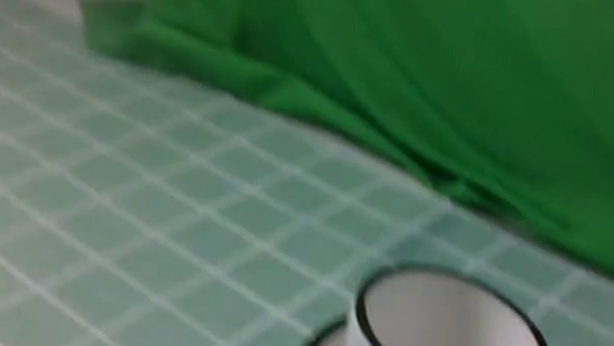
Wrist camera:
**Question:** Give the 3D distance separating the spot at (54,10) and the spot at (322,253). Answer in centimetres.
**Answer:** Looks like 38.8 centimetres.

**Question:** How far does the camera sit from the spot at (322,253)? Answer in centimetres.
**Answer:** About 53.9 centimetres.

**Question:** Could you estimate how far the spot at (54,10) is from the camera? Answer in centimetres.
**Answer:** It's about 80.7 centimetres away.

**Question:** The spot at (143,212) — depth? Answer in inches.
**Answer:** It's roughly 22.0 inches from the lens.

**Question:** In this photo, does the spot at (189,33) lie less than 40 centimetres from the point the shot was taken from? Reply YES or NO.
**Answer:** NO

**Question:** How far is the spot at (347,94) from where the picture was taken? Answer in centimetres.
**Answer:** 65.9 centimetres, roughly.

